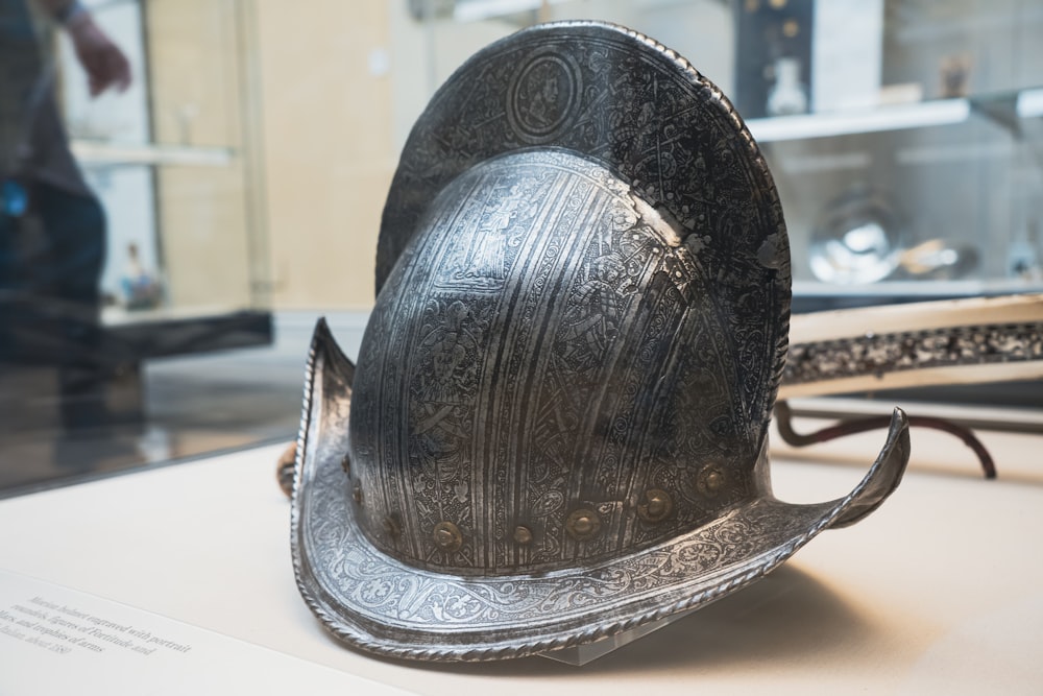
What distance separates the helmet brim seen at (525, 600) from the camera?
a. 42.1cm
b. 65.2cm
b

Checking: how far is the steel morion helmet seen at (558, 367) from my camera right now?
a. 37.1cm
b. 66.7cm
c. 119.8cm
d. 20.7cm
b

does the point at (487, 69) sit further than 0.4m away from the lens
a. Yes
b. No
a

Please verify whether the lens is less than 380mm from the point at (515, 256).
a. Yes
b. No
b

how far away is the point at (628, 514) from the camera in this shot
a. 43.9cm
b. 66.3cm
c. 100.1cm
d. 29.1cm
b

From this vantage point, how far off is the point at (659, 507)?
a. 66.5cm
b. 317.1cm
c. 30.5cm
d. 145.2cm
a

